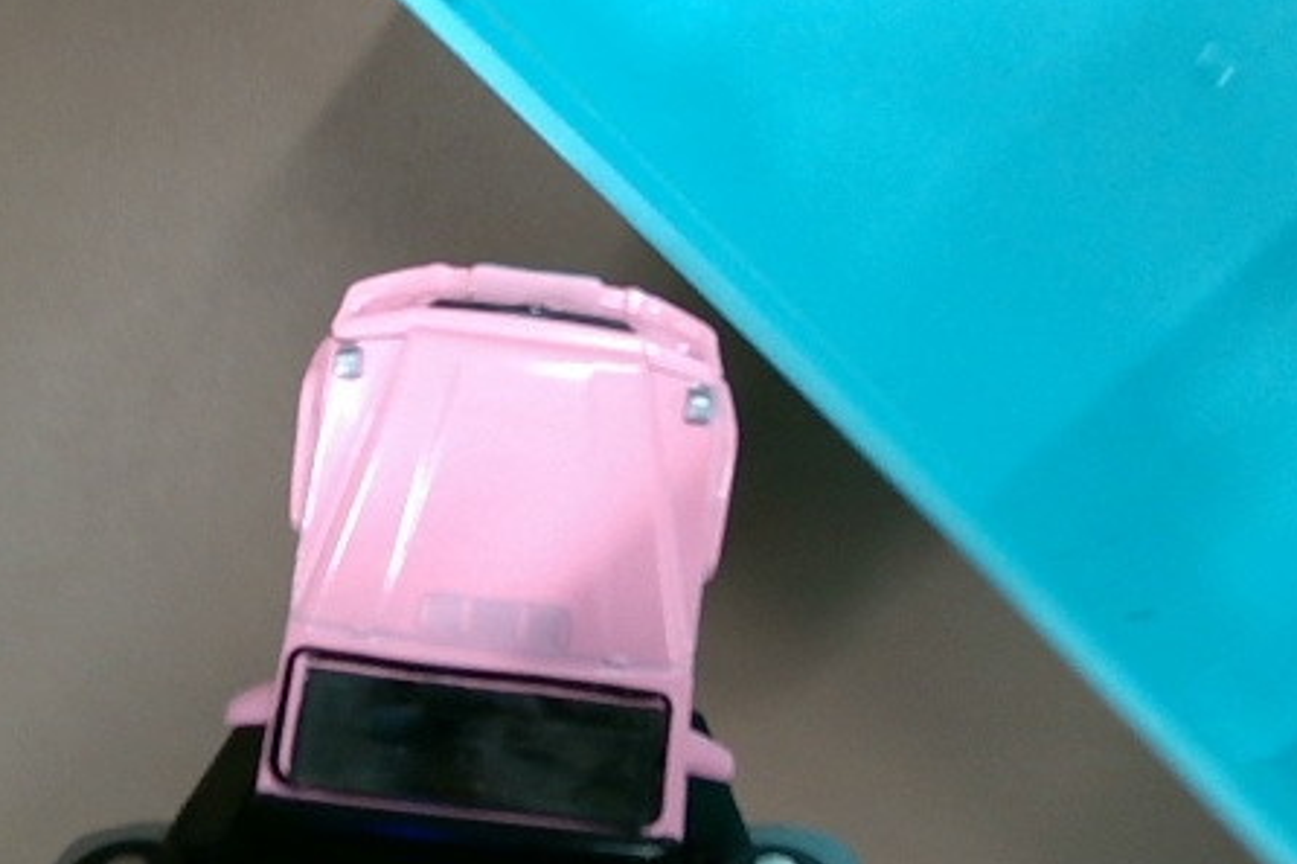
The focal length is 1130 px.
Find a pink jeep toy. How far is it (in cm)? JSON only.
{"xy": [519, 434], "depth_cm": 13.2}
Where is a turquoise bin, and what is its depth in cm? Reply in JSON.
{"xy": [1001, 13], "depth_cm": 26.1}
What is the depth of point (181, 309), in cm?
27.8
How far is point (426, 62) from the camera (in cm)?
26.7
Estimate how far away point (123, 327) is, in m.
0.279
